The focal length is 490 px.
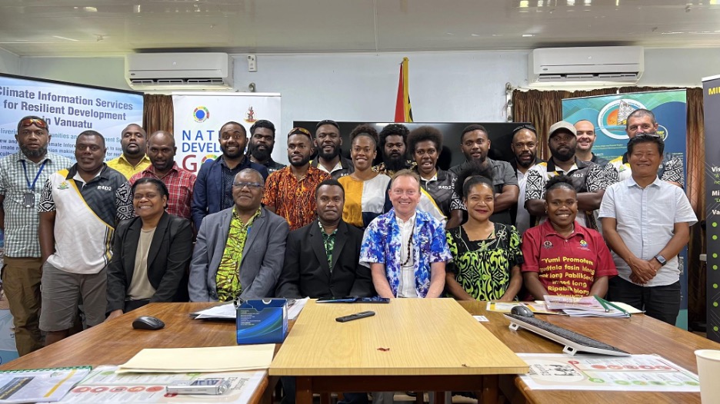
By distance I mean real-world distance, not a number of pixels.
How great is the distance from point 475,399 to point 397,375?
225 centimetres

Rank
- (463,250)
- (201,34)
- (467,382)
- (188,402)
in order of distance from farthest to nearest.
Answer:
(201,34), (463,250), (467,382), (188,402)

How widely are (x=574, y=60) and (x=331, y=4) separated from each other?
10.6 ft

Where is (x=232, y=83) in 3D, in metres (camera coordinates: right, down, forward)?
(-1.74, -1.62, 6.67)

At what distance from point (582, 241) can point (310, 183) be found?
191 centimetres

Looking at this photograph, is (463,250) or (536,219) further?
(536,219)

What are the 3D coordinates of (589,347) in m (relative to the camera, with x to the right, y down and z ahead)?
(0.70, 0.44, 1.48)

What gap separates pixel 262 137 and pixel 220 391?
3.28 meters

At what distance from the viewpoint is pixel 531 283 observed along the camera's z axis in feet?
9.71

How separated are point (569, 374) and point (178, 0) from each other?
4887 mm

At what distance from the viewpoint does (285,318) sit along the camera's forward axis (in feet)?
5.53

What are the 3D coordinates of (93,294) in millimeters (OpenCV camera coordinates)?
(-1912, 665, 3510)

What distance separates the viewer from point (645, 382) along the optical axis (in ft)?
4.25

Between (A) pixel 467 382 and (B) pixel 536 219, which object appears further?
(B) pixel 536 219

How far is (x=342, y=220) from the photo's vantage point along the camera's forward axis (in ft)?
10.4

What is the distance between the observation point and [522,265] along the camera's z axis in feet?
9.89

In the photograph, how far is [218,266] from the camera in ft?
9.88

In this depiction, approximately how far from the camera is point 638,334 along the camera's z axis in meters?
1.81

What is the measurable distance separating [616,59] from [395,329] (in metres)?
5.83

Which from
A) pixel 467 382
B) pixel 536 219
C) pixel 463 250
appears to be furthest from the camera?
pixel 536 219

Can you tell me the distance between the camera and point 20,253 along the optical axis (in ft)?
12.7

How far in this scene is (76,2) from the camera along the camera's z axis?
488 cm

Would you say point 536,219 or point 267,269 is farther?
point 536,219
